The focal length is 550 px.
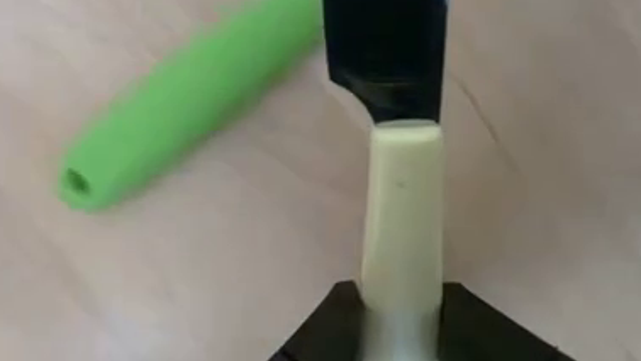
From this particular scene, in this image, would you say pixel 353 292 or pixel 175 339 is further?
pixel 175 339

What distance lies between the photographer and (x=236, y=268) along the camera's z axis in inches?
5.42

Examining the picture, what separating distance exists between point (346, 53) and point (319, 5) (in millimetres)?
17

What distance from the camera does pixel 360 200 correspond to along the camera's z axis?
118 millimetres

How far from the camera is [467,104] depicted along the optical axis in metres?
0.10

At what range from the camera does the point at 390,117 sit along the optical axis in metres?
0.10

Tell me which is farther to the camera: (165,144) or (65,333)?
(65,333)

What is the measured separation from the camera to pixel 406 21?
8.8 cm

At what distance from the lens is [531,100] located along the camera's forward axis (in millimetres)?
98

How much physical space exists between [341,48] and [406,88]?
0.042ft

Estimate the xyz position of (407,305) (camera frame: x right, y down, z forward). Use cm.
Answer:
(1.5, 2.2, 9.4)

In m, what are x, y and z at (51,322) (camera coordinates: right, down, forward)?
(-0.086, 0.046, 0.176)

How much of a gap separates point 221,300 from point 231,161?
0.04 meters

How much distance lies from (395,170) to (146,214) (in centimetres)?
7.6

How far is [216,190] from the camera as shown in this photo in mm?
130

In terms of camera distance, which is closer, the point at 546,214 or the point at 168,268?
the point at 546,214

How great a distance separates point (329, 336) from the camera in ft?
0.26

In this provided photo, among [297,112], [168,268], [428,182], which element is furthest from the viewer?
[168,268]

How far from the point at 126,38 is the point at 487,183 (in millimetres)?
85

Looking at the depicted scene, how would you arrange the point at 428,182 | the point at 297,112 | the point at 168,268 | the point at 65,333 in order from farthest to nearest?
the point at 65,333
the point at 168,268
the point at 297,112
the point at 428,182

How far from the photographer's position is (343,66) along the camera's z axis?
0.09m

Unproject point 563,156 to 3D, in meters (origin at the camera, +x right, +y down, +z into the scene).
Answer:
(0.045, -0.004, 0.099)

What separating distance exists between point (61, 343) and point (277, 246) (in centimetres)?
9.6
